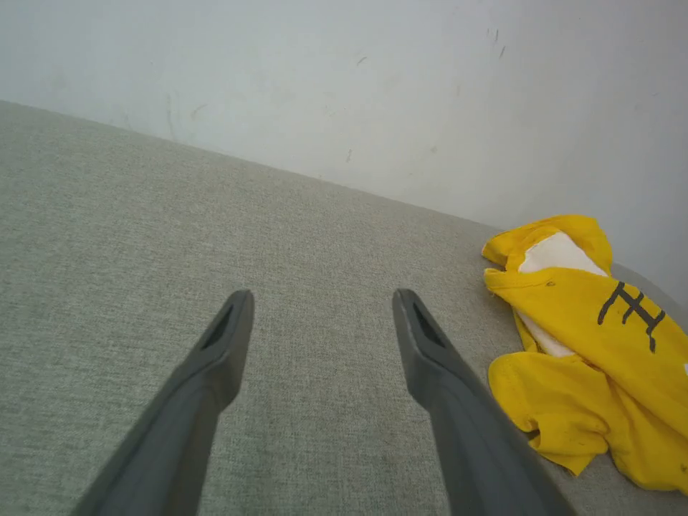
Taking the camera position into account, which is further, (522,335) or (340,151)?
(340,151)

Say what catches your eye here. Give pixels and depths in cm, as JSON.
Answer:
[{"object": "garment", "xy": [618, 343], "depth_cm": 23.4}]

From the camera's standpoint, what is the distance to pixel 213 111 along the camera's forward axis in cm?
49.2

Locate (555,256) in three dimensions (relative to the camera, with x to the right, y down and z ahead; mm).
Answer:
(169, -1, 287)

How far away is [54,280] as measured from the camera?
179 millimetres

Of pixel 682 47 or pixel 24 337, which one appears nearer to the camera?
pixel 24 337

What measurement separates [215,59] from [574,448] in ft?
1.746

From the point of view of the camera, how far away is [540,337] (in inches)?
10.17

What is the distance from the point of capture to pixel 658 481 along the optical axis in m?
0.200

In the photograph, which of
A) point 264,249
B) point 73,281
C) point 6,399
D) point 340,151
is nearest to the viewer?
point 6,399

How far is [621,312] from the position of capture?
25.1 cm

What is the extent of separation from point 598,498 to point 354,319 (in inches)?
6.66

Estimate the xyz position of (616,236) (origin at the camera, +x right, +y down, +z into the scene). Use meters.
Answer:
(0.544, -0.042, 0.710)

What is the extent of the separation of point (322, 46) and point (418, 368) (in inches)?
18.88

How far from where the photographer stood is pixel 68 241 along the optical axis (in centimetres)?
20.3

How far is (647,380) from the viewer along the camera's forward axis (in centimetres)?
22.0

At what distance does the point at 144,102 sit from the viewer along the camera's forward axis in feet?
1.558

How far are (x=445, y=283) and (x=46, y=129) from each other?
37.8 centimetres
